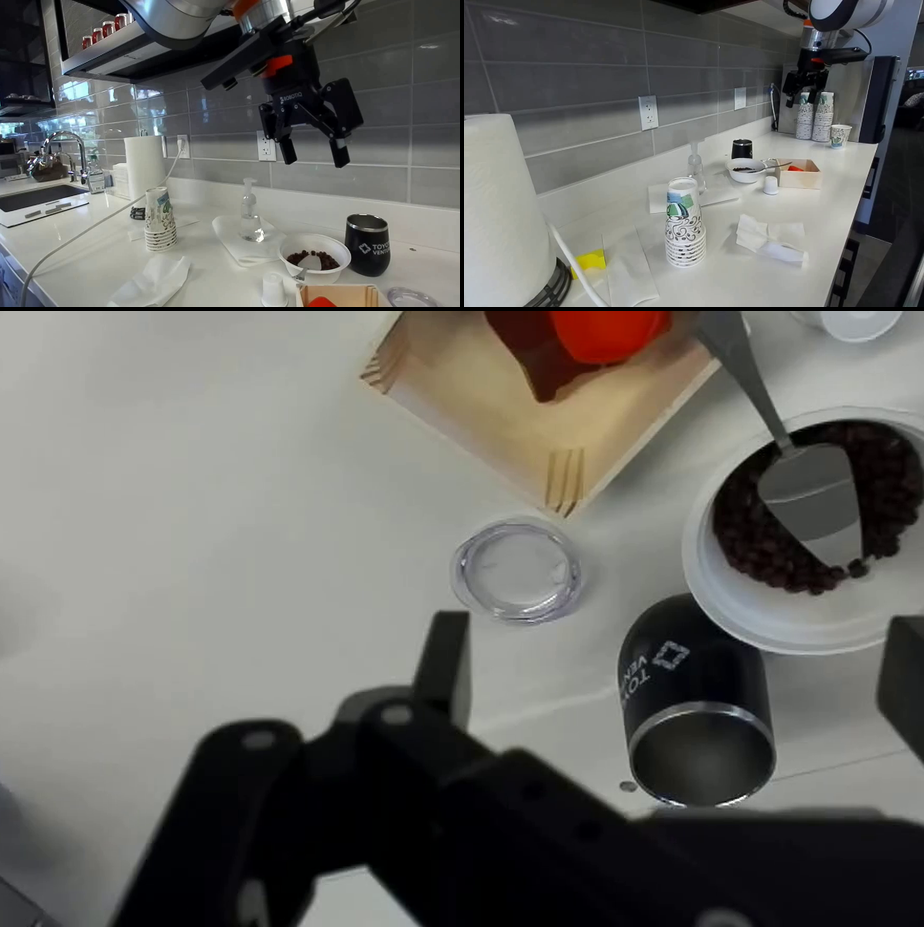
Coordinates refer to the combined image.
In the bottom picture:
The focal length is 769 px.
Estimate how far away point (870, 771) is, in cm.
58.5
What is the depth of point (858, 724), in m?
0.56
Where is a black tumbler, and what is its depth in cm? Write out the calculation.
Position in the image: (691, 648)
Endpoints: (621, 711), (767, 692)
Span in pixels = √((767 − 621)² + (711 − 692)²) = 147 px
True span ≈ 8.2 cm
Distance = focal length × true span ÷ span in pixels = 769 × 8.2 ÷ 147 = 42.9 cm
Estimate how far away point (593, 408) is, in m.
0.42
